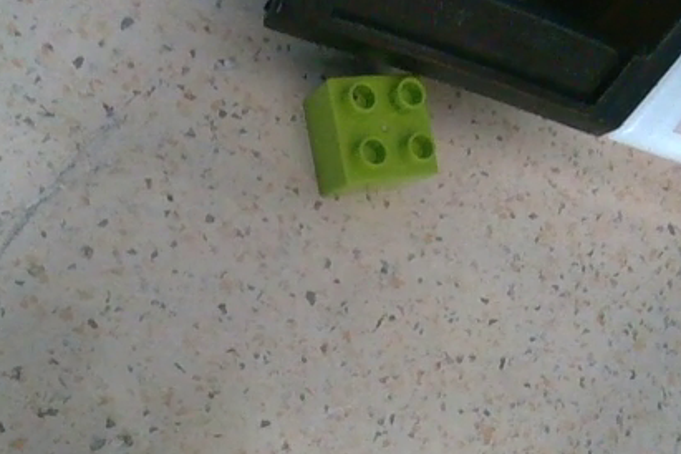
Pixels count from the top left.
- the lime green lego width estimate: 0.036 m
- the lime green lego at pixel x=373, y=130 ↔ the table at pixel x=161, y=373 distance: 0.092 m
